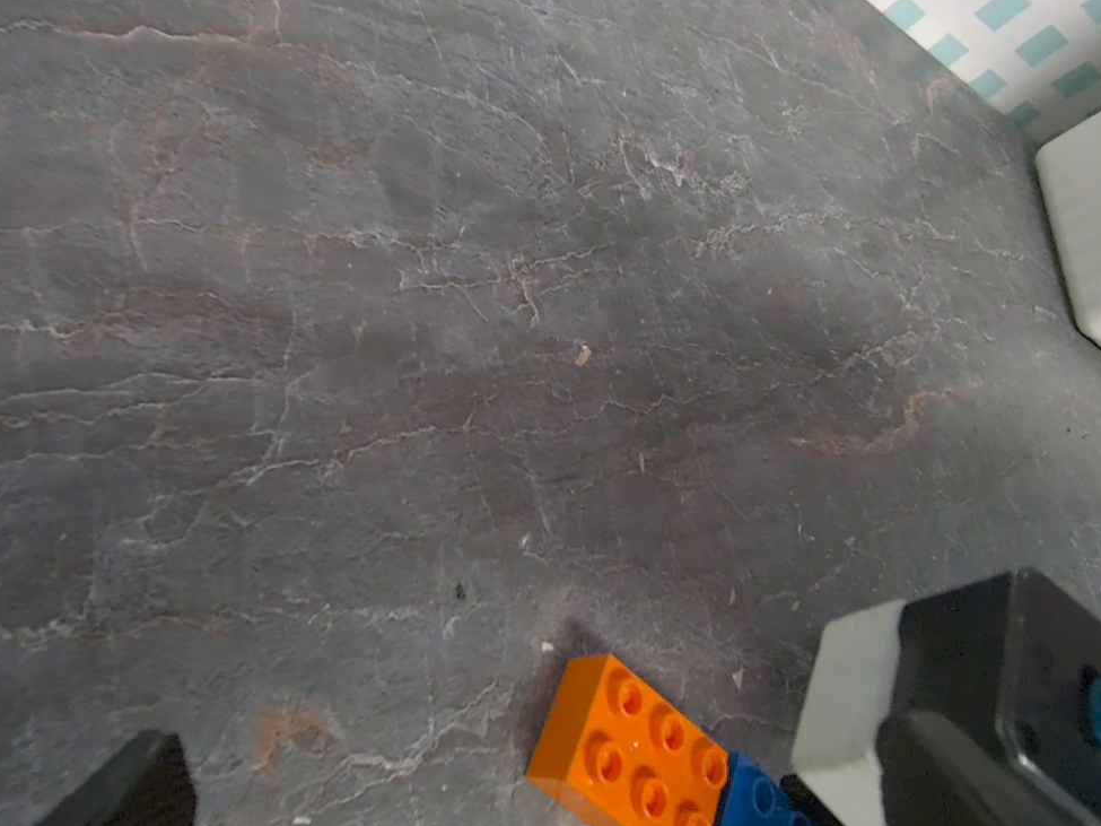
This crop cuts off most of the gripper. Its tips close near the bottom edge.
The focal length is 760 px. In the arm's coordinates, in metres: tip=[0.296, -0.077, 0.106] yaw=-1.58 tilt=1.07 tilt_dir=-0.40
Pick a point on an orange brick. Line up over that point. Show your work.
Orange brick: pixel (634, 771)
Where the gripper would land: (278, 773)
Offset right in the image ~ 0.085 m
Offset up in the image ~ 0.001 m
Image right, in the arm's axes = (cos(yaw), sin(yaw)) = (cos(-1.58), sin(-1.58)) = (-0.009, -1.000)
Image up, in the arm's axes = (-sin(yaw), cos(yaw)) = (1.000, -0.009)
Move = offset right * image right + offset up * image up = 0.085 * (-0.009, -1.000) + 0.001 * (1.000, -0.009) = (0.000, -0.085) m
Goal = tip + move = (0.296, -0.077) + (0.000, -0.085) = (0.296, -0.162) m
Distance to move = sqrt(0.000**2 + (-0.085)**2) = 0.085 m
Lined up before the move (within 0.02 m)? 0.085 >= 0.02, so no
